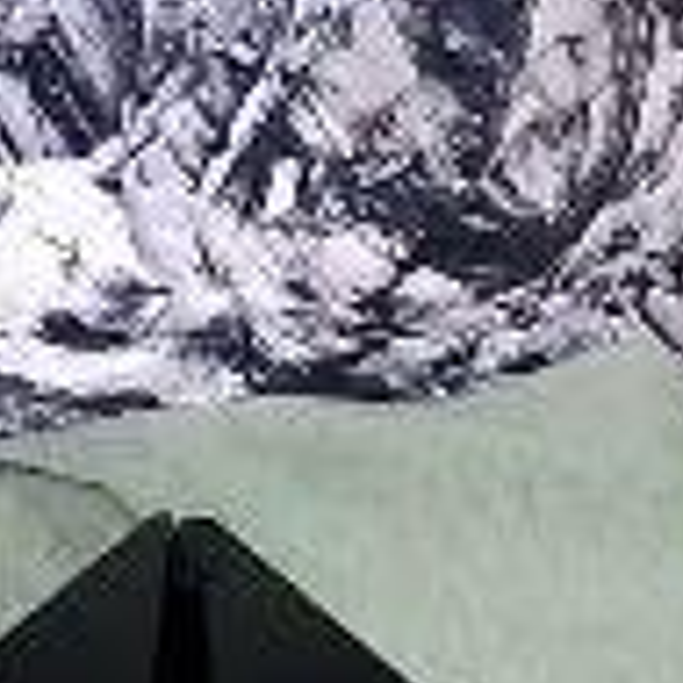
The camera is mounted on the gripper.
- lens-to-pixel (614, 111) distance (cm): 69.0
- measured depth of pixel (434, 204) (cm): 64.3
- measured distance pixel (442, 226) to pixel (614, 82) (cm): 10.7
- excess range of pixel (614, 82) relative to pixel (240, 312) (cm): 9.9
